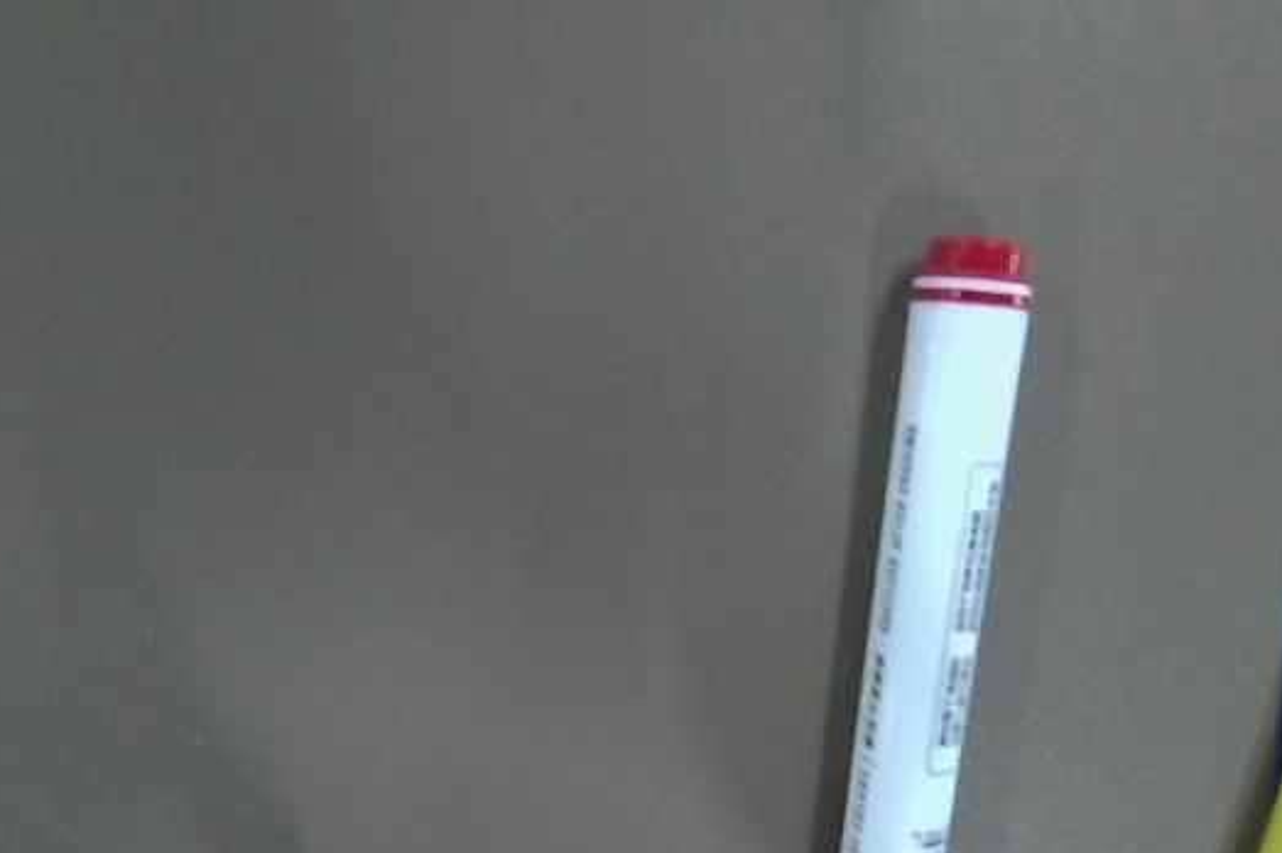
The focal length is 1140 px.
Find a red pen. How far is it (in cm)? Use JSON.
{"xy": [925, 712], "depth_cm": 16.4}
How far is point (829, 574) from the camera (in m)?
0.172
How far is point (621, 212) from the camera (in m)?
0.160
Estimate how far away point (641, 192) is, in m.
0.159
